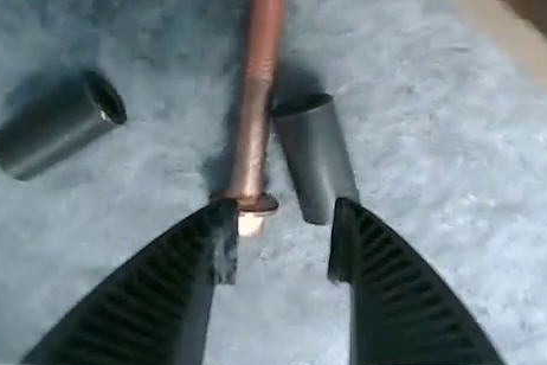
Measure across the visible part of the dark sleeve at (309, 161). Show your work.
True span ≈ 1.7 cm
Edges: (289, 168), (345, 149)
Span in pixels = √((345 − 289)² + (168 − 149)²) = 59 px
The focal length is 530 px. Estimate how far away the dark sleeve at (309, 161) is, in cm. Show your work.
Depth = focal length × true span / span in pixels = 530 × 1.7 / 59 = 15.3 cm
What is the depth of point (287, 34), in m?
0.15
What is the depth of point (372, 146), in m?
0.16
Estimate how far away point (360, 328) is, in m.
0.09
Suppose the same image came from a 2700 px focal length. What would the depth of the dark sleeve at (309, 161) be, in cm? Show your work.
Depth = focal length × true span / span in pixels = 2700 × 1.7 / 59 = 77.8 cm
